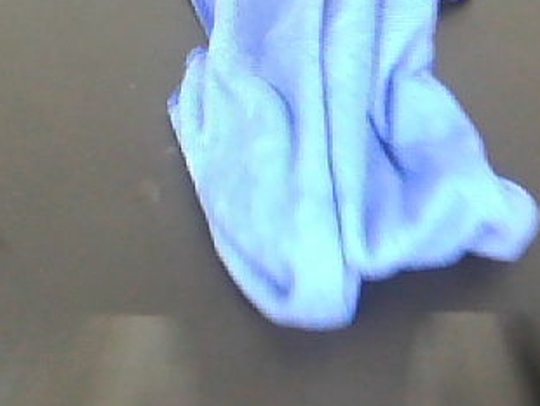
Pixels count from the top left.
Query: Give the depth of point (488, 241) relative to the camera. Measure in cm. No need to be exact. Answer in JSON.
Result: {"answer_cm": 31}
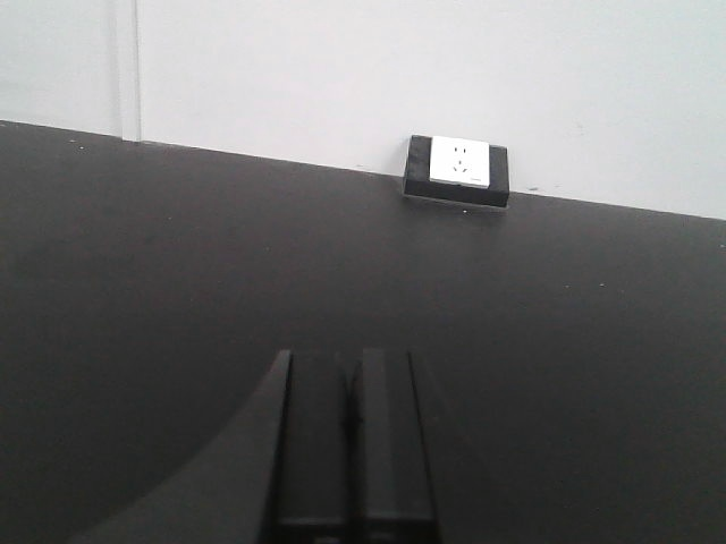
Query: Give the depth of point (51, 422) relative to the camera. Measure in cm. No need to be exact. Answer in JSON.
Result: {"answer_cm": 34}
